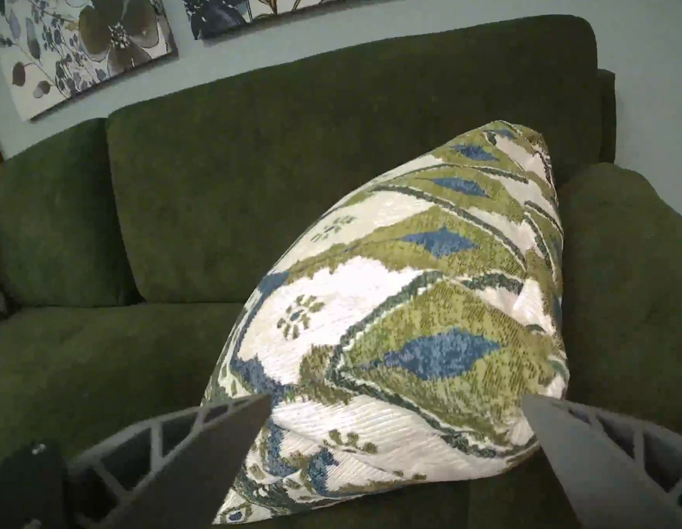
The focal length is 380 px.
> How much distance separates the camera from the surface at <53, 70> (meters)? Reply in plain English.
In this image, the depth of the surface at <53, 70> is roughly 1.174 m.
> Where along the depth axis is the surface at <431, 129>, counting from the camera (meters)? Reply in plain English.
In this image, the depth of the surface at <431, 129> is roughly 0.581 m.
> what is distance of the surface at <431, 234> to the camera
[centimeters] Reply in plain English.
The surface at <431, 234> has a depth from the camera of 20.9 cm.
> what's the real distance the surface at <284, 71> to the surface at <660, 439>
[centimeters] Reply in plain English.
The surface at <284, 71> and the surface at <660, 439> sit about 75.0 cm from each other.
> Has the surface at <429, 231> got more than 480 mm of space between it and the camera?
no
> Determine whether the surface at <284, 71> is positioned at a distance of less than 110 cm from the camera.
yes
